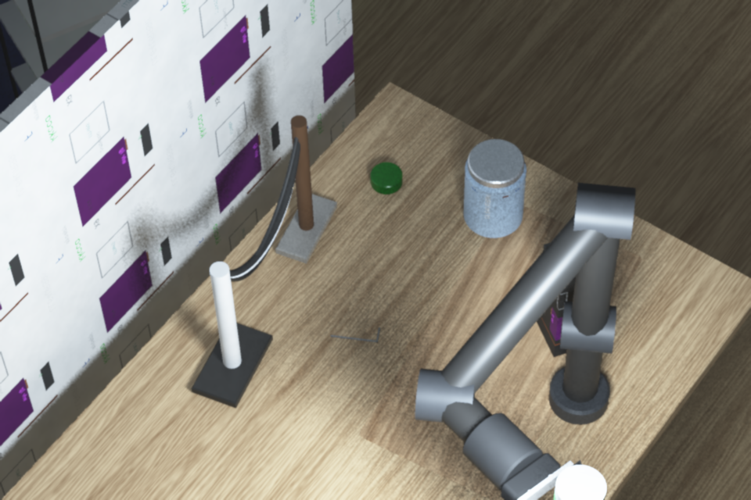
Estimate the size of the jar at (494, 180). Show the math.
Actual size ≈ 15.3 cm
Endpoints: (493, 237), (496, 139)
Apparent size = √((496 − 493)² + (237 − 139)²) = 98 px
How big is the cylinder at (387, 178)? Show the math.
Actual size ≈ 4.9 cm
Endpoints: (370, 178), (402, 178)
Apparent size = 402 − 370 = 32 px
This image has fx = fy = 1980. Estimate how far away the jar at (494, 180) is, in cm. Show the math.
Depth = focal length × actual size ÷ apparent size = 1980 × 15.3 ÷ 98 = 309.1 cm
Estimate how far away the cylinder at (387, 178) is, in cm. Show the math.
Depth = focal length × actual size ÷ apparent size = 1980 × 4.9 ÷ 32 = 303.2 cm
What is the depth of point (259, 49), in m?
2.91
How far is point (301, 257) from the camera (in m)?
2.95
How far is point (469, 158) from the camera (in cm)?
289.9
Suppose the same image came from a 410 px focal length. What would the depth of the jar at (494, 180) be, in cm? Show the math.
Depth = focal length × actual size ÷ apparent size = 410 × 15.3 ÷ 98 = 64.0 cm
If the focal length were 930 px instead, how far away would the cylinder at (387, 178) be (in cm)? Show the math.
Depth = focal length × actual size ÷ apparent size = 930 × 4.9 ÷ 32 = 142.4 cm
